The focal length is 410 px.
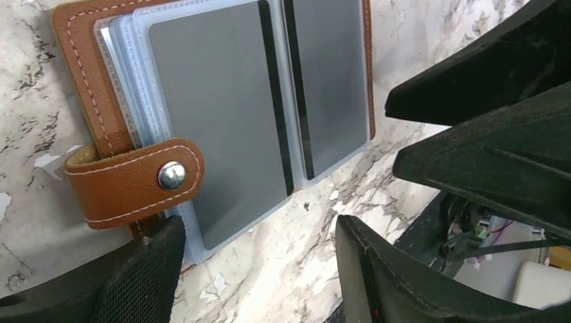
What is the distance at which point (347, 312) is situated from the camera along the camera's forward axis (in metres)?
0.133

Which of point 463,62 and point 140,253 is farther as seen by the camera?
point 463,62

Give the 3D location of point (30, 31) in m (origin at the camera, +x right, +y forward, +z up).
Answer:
(-0.071, 0.113, 0.036)

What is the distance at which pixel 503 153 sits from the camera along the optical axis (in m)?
0.155

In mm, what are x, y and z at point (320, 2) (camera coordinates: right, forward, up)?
(15, 181, 69)

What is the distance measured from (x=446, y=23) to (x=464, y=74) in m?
0.123

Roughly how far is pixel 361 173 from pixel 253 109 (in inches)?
4.57

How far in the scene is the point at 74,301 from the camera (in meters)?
0.071

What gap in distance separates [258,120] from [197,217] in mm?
46

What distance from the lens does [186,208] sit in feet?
0.482

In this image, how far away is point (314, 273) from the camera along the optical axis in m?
0.246

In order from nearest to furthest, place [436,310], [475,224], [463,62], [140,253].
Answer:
[436,310]
[140,253]
[463,62]
[475,224]

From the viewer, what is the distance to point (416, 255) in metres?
0.359

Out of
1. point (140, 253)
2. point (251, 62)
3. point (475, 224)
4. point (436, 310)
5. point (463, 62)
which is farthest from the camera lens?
point (475, 224)

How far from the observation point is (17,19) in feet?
0.362

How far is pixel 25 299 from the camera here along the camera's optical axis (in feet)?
0.240

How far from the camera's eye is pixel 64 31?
0.372 feet

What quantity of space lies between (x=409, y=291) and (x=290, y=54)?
0.119 metres

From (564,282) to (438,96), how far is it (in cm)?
63.1

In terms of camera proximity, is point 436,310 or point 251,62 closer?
point 436,310

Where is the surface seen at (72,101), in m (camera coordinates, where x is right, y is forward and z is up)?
(-0.065, 0.125, 0.018)

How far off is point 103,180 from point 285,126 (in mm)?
85

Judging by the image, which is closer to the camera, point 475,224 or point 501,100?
point 501,100
